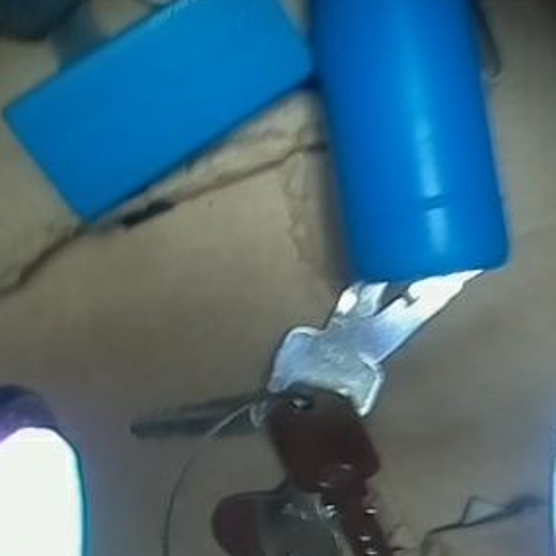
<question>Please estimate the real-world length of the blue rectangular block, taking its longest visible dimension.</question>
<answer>6.0 centimeters.</answer>
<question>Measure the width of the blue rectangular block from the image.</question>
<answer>2.8 centimeters.</answer>
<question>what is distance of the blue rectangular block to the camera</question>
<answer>13.2 centimeters.</answer>
